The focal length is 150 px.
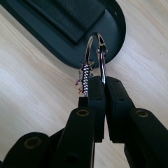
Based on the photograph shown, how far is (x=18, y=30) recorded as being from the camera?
30.1 cm

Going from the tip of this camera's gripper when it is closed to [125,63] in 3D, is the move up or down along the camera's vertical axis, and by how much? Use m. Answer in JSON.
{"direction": "up", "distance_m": 0.052}

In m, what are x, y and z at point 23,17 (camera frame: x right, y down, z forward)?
(-0.118, -0.131, 0.301)

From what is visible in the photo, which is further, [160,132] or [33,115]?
[33,115]

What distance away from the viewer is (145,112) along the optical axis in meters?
0.075

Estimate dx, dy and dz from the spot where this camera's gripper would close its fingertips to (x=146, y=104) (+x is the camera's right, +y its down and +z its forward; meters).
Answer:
(0.122, 0.036, 0.211)

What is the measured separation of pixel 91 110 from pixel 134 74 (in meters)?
0.266

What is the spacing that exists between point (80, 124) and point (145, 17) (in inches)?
12.70

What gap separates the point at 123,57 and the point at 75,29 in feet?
0.373

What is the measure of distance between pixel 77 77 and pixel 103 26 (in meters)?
0.116

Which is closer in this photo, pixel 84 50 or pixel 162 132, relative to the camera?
pixel 162 132

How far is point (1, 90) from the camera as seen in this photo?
30.6cm

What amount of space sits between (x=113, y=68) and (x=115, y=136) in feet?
0.797

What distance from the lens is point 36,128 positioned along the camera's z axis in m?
0.312

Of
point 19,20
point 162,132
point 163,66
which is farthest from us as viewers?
point 163,66

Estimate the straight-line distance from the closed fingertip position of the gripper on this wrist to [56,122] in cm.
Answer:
22.5

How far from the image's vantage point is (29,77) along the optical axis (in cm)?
30.7

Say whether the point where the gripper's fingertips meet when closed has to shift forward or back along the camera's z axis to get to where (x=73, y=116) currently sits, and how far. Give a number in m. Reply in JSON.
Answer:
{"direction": "back", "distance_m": 0.040}

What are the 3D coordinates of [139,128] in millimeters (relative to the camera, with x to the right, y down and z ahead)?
(23, 19, 63)

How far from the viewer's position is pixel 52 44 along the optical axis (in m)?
0.306

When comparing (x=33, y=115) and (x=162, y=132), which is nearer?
(x=162, y=132)

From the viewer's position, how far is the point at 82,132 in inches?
2.42

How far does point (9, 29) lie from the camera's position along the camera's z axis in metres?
0.301

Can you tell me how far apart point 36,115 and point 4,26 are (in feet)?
0.607

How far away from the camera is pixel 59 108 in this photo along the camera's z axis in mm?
313

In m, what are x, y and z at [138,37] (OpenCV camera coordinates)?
(0.116, -0.098, 0.316)

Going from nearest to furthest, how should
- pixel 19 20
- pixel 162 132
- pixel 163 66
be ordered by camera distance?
1. pixel 162 132
2. pixel 19 20
3. pixel 163 66
